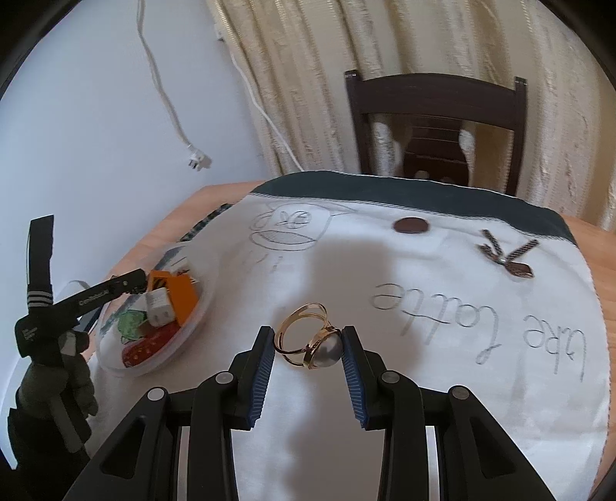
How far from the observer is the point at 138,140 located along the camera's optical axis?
441 mm

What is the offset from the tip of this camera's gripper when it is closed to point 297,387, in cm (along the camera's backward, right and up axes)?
(-4.3, -1.0, -5.5)

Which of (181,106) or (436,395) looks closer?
(436,395)

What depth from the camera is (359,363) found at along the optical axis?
3.38 inches

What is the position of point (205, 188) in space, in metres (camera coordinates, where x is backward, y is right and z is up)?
(-0.631, -0.309, 0.250)

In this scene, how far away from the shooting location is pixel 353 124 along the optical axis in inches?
19.19

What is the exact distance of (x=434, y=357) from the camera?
0.162m

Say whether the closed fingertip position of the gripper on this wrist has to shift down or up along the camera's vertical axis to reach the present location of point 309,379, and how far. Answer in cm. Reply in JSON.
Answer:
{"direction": "down", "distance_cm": 4.9}

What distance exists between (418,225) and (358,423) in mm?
227

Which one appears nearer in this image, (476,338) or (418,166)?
(476,338)

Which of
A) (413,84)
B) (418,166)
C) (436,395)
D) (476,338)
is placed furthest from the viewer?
(418,166)

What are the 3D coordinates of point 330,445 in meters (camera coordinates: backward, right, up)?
(-0.133, 0.015, -0.121)

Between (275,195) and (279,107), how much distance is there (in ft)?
1.327

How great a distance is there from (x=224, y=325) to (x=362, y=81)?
1.805 feet

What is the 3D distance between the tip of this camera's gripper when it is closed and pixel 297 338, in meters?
0.008

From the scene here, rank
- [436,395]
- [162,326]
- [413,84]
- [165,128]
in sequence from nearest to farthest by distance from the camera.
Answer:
[436,395] < [162,326] < [413,84] < [165,128]

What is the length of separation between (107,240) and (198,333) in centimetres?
48.1

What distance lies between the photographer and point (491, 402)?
0.384 ft

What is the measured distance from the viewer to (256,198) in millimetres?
435

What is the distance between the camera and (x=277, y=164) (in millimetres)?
745

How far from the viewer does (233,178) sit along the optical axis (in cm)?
75.4

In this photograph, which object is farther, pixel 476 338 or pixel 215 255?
pixel 215 255

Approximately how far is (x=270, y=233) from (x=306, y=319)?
0.229 metres

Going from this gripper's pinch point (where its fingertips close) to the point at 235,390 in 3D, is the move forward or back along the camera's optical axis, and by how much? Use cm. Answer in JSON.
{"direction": "back", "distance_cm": 5.6}

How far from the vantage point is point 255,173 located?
83.0 cm

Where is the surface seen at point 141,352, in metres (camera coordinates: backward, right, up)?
(-0.202, -0.184, -0.089)

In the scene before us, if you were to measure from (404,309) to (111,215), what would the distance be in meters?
0.668
